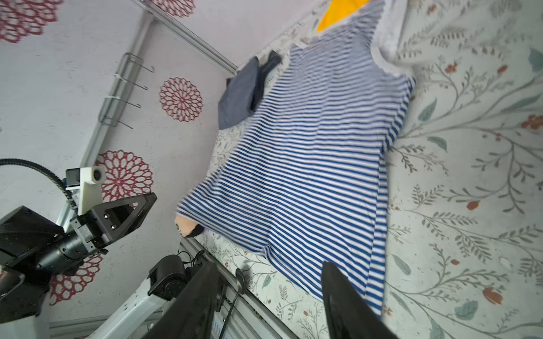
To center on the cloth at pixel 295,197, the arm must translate right.
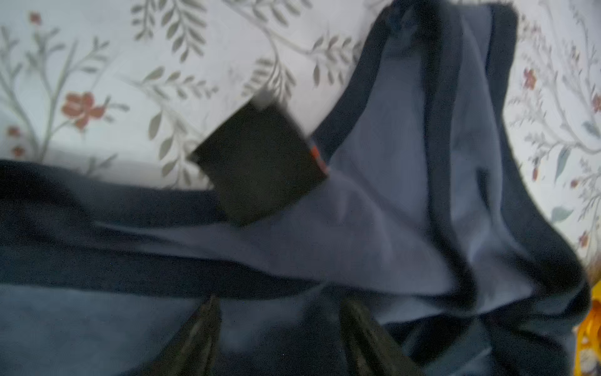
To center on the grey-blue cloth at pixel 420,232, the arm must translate right.
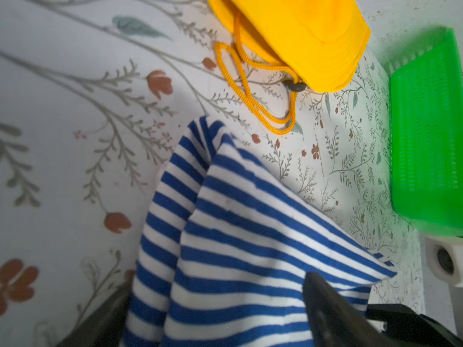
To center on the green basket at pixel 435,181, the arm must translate right.
